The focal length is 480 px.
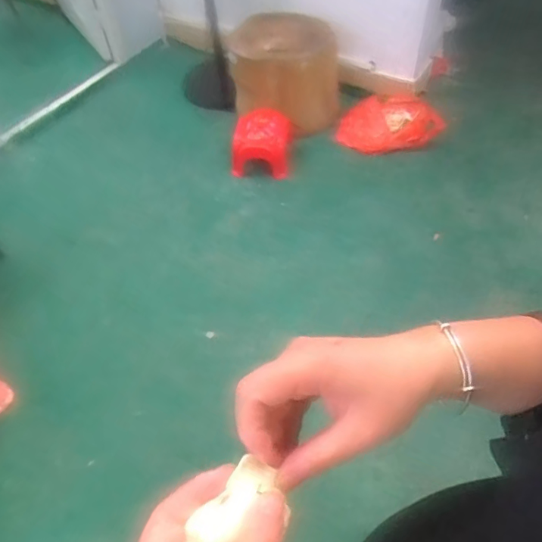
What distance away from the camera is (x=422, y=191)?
6.141 ft

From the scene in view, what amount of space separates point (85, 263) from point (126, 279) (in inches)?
6.62

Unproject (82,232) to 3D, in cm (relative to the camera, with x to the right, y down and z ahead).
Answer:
(-71.0, -14.7, 179.3)

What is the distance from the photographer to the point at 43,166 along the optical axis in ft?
6.501

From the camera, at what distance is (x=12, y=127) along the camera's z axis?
2.025m

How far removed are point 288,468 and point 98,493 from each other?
4.007ft

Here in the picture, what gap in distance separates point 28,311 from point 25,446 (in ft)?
1.341

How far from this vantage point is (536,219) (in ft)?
5.785

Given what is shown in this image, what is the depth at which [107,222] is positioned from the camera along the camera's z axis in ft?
5.954

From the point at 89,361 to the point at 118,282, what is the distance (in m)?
0.311

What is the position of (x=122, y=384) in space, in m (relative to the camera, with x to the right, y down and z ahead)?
(-0.444, 0.340, 1.419)

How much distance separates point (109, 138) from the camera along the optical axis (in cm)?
209.2

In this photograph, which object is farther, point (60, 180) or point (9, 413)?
point (60, 180)

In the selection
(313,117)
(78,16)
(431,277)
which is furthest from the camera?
(78,16)

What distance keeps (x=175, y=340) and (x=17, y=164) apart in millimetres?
1097

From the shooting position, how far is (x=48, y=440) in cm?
134.3

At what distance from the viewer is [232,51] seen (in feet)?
5.996

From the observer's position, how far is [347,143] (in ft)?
6.560

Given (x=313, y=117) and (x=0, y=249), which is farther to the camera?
(x=313, y=117)

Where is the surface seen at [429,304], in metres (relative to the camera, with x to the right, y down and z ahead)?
(0.544, 0.115, 1.629)

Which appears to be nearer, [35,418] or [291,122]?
[35,418]

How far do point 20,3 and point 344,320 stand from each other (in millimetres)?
2185

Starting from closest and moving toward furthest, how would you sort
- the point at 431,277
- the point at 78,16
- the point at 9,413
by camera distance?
1. the point at 9,413
2. the point at 431,277
3. the point at 78,16
